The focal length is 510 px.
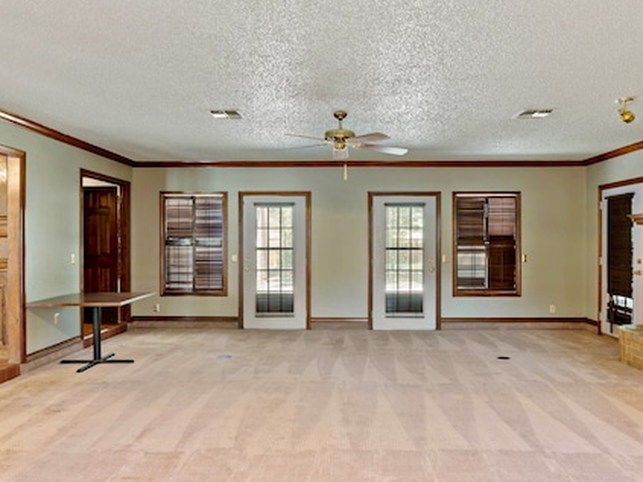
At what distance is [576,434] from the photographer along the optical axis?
3.41 metres

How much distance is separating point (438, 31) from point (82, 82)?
271 cm

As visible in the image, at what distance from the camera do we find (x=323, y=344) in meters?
6.61

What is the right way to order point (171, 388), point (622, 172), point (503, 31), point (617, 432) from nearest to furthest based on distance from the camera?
point (503, 31) < point (617, 432) < point (171, 388) < point (622, 172)

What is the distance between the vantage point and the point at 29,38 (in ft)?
10.2

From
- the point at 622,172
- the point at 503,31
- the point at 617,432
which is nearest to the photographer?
the point at 503,31

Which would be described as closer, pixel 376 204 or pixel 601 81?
pixel 601 81

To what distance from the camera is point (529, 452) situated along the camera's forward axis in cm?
312

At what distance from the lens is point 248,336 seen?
23.5 ft

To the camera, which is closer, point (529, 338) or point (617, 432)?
point (617, 432)

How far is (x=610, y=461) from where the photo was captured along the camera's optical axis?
2.96 meters

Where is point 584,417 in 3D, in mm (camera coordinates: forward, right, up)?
(3733, 1977, -1325)

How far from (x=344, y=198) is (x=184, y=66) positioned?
441 centimetres

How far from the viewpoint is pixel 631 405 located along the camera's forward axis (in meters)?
4.00

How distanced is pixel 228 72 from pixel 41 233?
3.29 metres

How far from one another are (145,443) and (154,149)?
4.44 m

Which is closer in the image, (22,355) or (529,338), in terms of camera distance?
(22,355)

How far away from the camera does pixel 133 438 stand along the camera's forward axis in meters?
3.46

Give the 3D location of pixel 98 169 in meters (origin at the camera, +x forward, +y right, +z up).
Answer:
(6.93, -2.94, 0.94)

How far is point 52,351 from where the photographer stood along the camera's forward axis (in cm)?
573

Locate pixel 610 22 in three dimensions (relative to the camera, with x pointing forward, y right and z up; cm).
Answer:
(274, 157, 118)

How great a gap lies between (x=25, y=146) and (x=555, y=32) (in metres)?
5.01

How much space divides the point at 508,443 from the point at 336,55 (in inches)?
108
